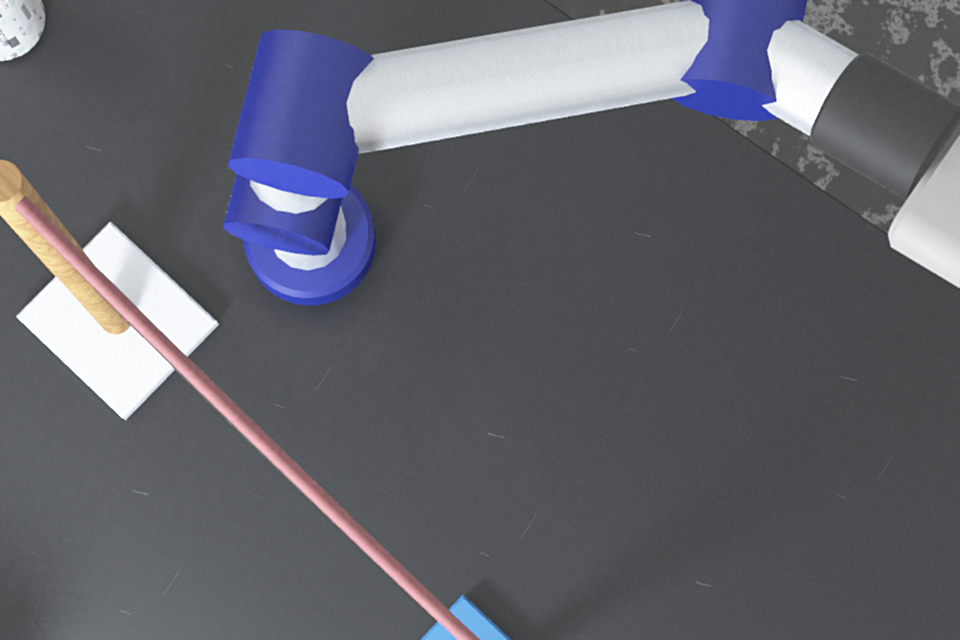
Depth reading at the spot at (663, 109)?
(a) 1.7 m (b) 5.8 m (c) 3.2 m (d) 10.7 m
(a) 1.7 m
What's the distance to the spot at (13, 5) from the camera position?
(a) 1.7 m (b) 7.7 m (c) 3.6 m (d) 16.4 m
(a) 1.7 m
Tell me how far into the scene the spot at (121, 332) sits, measured from the camera.
(a) 2.9 m (b) 1.7 m
(b) 1.7 m
What is the distance between the camera and the spot at (866, 419)?
(a) 0.4 m (b) 1.7 m (c) 0.8 m (d) 0.2 m
(b) 1.7 m
How far does the spot at (915, 487) lie from the point of view of this shot?
(a) 7.9 m (b) 17.1 m (c) 1.7 m (d) 3.6 m
(c) 1.7 m
